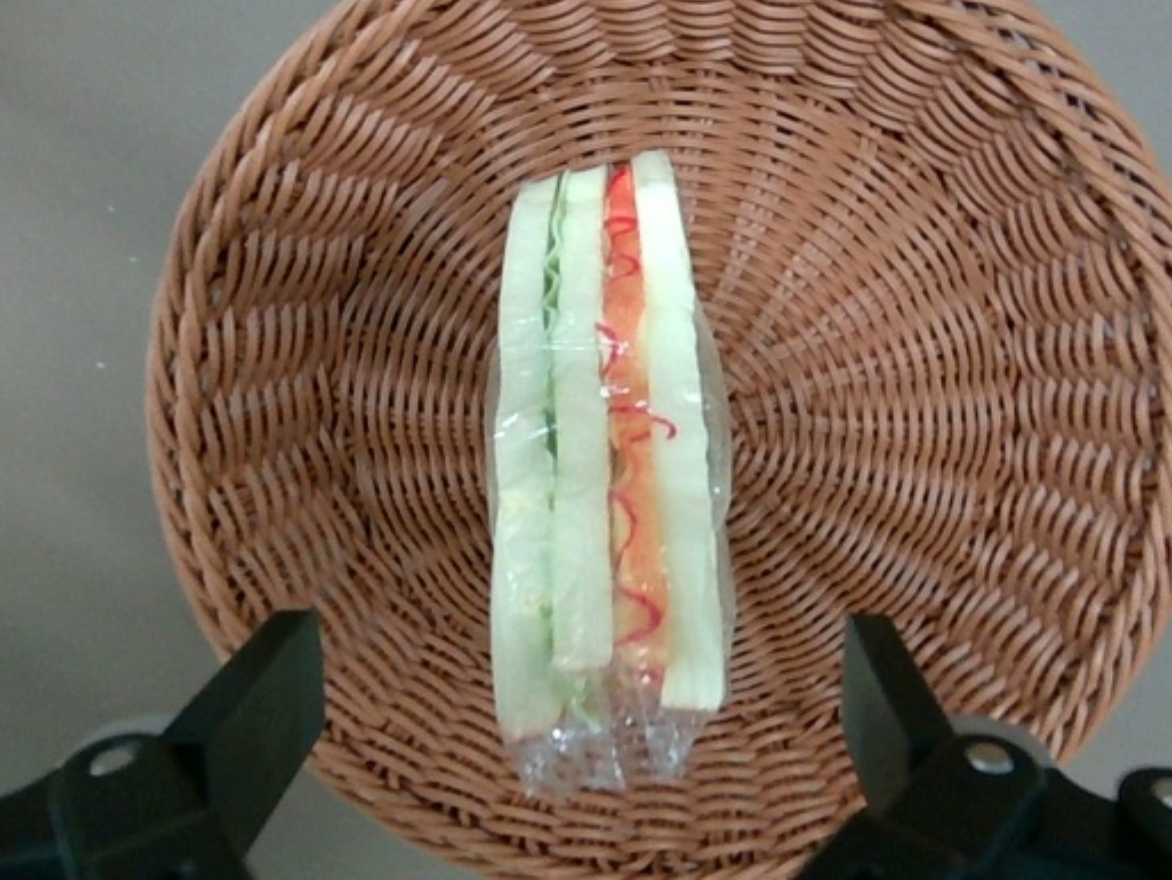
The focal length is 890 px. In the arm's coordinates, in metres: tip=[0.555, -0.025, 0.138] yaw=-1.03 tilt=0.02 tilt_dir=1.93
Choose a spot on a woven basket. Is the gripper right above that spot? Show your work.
Woven basket: pixel (956, 296)
Where the gripper would land: (597, 584)
Gap right in the image ≈ 0.104 m
Gap up in the image ≈ 0.047 m
Image right, in the arm's axes = (cos(yaw), sin(yaw)) = (cos(-1.03), sin(-1.03)) = (0.515, -0.857)
Image up, in the arm's axes = (-sin(yaw), cos(yaw)) = (0.857, 0.515)
Move = gap right × image right + gap up × image up = 0.104 × (0.515, -0.857) + 0.047 × (0.857, 0.515) = (0.094, -0.065) m
New position = tip + move = (0.555, -0.025) + (0.094, -0.065) = (0.649, -0.090) m
Length of the move = √(0.094² + (-0.065)²) = 0.114 m
Lined up (within 0.02 m)? 0.114 ≥ 0.02, so no
